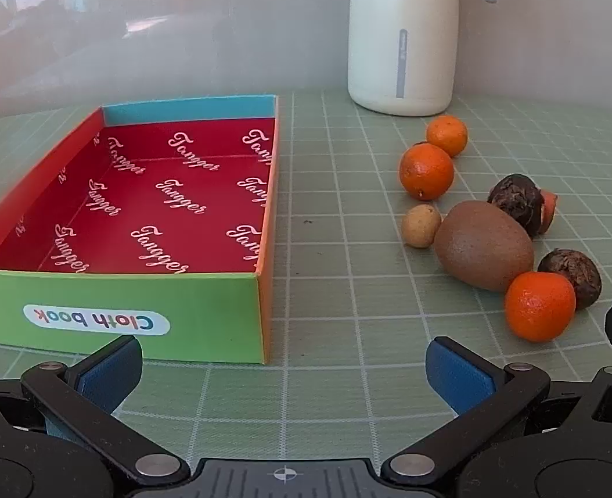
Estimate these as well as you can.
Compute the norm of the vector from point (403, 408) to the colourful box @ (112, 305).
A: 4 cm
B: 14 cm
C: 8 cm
B
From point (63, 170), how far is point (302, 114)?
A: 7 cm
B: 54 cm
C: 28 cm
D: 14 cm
C
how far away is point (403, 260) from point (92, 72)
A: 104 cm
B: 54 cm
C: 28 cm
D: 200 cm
B
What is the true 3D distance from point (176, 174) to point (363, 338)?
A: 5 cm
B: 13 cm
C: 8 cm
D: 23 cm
D
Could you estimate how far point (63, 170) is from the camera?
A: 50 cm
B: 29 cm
B
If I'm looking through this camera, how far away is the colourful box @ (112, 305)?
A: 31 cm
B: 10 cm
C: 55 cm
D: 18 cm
D
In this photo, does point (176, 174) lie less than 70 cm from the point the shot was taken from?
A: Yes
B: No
A
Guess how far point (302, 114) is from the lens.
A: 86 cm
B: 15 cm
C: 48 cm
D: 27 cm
C
